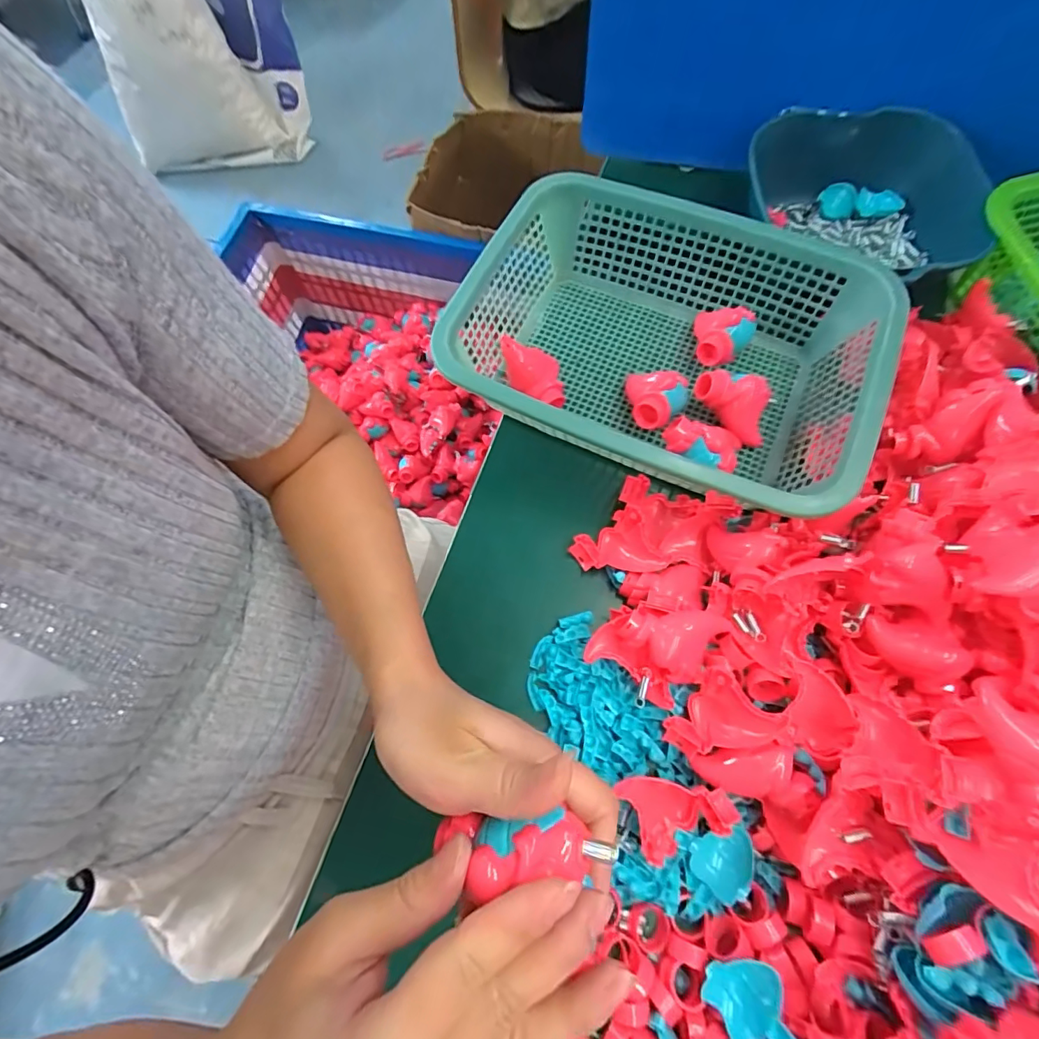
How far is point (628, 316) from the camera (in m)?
0.397
